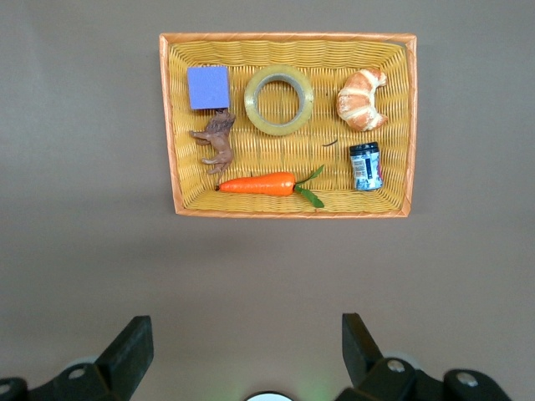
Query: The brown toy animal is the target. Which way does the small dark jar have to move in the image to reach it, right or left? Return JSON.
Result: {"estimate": "left"}
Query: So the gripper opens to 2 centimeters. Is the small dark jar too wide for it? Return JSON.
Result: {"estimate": true}
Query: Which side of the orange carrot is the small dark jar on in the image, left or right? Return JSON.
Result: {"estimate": "right"}
